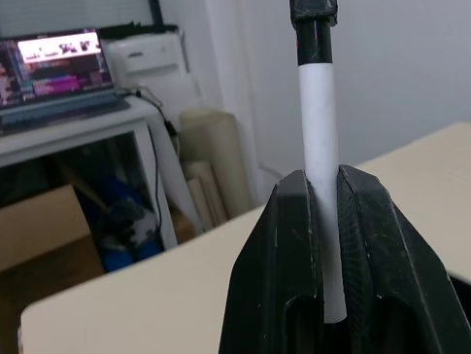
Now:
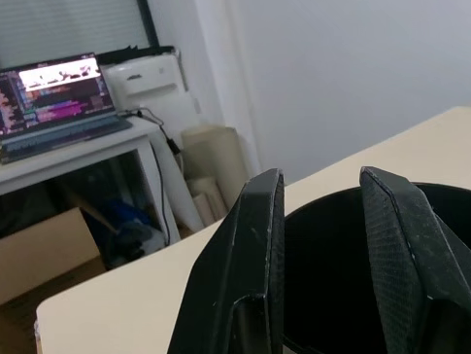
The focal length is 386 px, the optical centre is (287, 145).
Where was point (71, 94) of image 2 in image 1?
[70, 69]
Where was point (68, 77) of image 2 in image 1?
[68, 51]
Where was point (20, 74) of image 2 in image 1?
[19, 44]
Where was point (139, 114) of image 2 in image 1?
[138, 93]
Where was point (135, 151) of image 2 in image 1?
[132, 132]
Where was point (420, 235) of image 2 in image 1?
on the gripper
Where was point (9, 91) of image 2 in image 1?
[6, 62]
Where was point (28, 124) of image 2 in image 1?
[25, 97]
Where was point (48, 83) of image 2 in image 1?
[46, 55]
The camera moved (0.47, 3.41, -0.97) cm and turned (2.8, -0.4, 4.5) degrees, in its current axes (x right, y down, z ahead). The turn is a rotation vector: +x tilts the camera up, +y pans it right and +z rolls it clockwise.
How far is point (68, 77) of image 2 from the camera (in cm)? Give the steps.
Same point in image 1: (68, 51)
Lens distortion: small
Corrected for the turn = (68, 51) rotated by (-2.8, 0.4, -4.5) degrees = (68, 88)
Disparity in y = 88 - 77 = 11 px
Pixels from centre = 88 - 145 = -57 px
Depth = (focal length × move down - pixels from centre × move ahead) / disparity = (386 × 3.41 - (-57) × (-0.97)) / 11 = (1316.26 - 55.29) / 11 = 1260.97 / 11 = 114.6 cm
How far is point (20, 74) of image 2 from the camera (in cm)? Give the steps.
Same point in image 1: (19, 44)
Lens distortion: too large to triangulate
Estimated depth ≈ 107.0 cm
